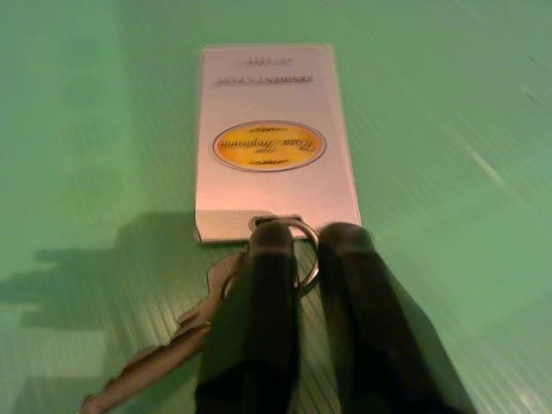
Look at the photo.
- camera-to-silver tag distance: 4.5 inches.
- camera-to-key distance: 3.4 inches.
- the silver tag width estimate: 1.9 inches.
